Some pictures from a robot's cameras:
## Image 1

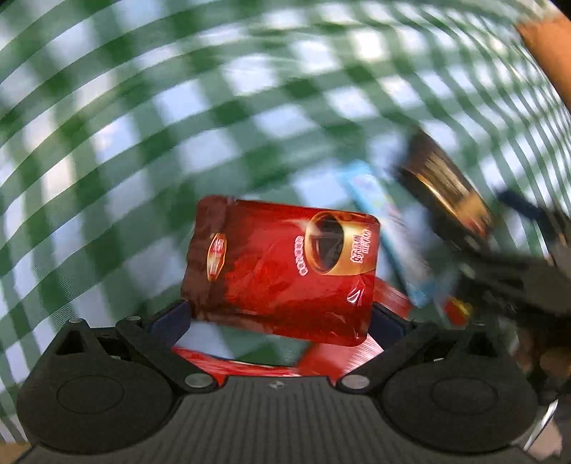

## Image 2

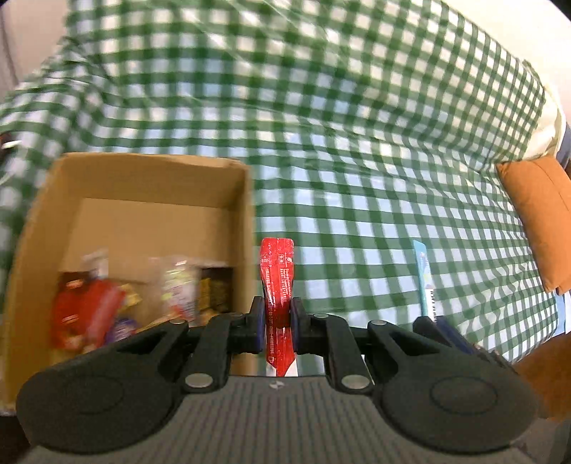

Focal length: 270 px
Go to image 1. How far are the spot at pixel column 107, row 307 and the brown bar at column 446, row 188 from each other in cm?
24.5
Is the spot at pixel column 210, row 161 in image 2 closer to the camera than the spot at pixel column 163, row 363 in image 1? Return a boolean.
False
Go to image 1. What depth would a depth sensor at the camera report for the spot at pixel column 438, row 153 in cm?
17.1
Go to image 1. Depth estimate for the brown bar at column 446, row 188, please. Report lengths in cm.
16.8
